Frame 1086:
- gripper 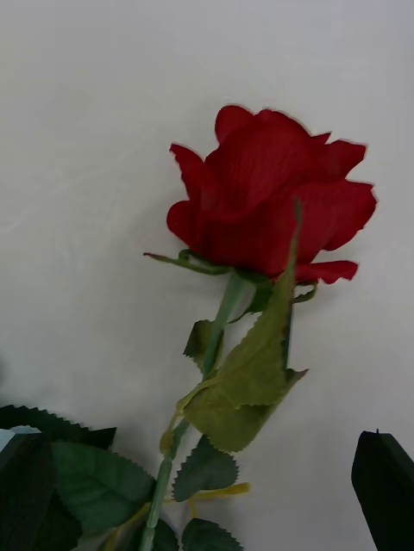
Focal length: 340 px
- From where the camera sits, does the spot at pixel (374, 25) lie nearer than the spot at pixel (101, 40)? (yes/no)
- no
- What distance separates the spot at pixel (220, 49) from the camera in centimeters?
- 18.7 cm
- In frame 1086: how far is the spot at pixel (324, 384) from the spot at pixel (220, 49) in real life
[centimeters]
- 19.5 cm
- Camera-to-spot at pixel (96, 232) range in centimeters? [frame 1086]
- 16.7 cm
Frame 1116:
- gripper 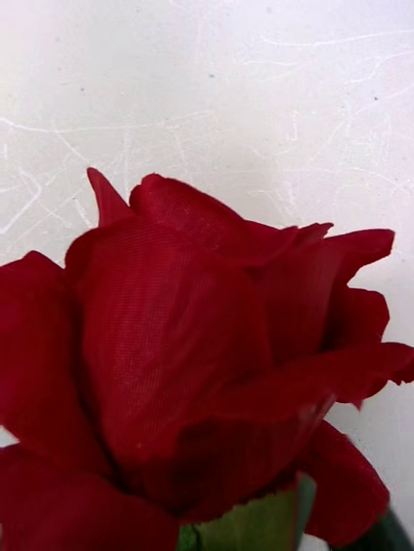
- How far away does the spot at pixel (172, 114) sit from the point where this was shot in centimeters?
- 11.4 cm
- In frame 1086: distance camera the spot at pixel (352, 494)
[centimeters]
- 18.2 cm
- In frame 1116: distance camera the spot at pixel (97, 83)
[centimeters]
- 11.3 cm
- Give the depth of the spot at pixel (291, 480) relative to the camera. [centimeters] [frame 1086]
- 17.6 cm
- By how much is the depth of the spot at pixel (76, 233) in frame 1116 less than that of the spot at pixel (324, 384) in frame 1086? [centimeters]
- 7.5 cm
